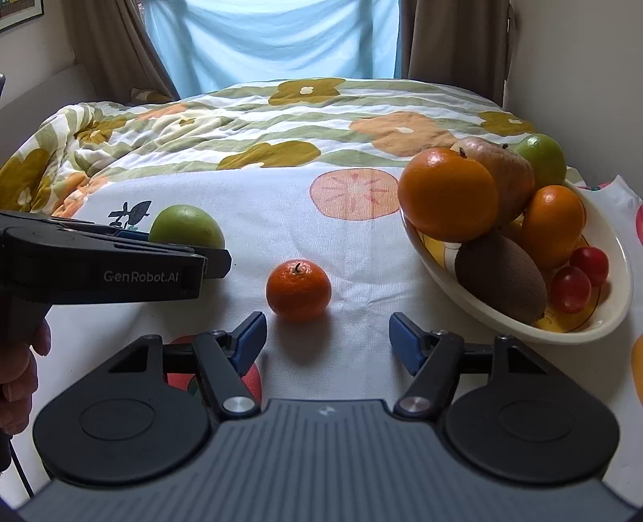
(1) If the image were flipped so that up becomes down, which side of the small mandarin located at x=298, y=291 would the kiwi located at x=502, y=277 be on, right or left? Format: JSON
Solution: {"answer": "right"}
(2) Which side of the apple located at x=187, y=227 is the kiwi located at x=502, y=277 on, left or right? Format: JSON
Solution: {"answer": "right"}
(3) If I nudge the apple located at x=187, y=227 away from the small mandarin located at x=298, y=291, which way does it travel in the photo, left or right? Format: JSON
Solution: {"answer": "left"}
